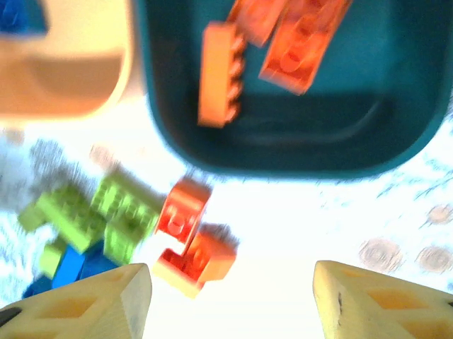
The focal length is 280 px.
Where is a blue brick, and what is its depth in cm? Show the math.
Pixel: (71, 264)
Edges: (59, 266), (78, 275)
Size in pixels = √((78 − 59)² + (275 − 266)²) = 21 px
Physical size ≈ 2.1 cm
Depth = focal length × physical size / size in pixels = 280 × 2.1 / 21 = 28.0 cm
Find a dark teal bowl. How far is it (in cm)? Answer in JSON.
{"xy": [373, 107], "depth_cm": 19.5}
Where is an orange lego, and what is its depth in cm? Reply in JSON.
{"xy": [224, 45], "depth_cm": 18.2}
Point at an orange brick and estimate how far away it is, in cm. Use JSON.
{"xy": [255, 17], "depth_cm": 19.2}
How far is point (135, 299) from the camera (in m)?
0.080
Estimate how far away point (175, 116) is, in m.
0.188
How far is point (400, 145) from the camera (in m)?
0.152
